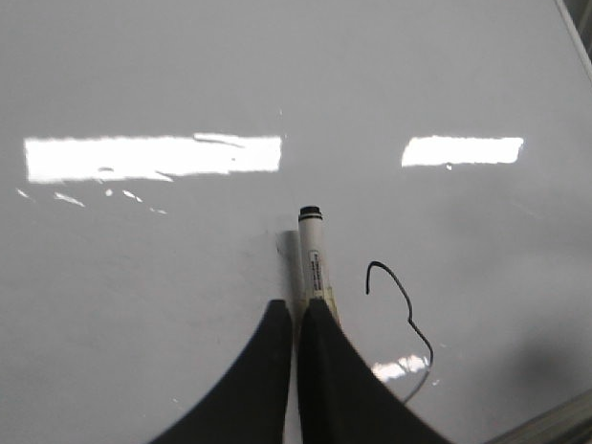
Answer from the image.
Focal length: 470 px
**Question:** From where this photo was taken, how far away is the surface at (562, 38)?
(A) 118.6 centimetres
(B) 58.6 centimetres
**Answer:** (B) 58.6 centimetres

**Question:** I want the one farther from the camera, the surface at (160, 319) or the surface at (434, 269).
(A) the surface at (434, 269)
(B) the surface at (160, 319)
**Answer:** (A) the surface at (434, 269)

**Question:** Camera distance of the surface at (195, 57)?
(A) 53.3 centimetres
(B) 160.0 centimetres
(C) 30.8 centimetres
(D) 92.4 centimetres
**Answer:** (C) 30.8 centimetres

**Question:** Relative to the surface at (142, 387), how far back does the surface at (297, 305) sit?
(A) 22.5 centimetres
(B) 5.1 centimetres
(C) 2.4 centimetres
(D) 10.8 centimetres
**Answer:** (B) 5.1 centimetres

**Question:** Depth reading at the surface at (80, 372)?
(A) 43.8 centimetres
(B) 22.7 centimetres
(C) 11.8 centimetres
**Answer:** (B) 22.7 centimetres

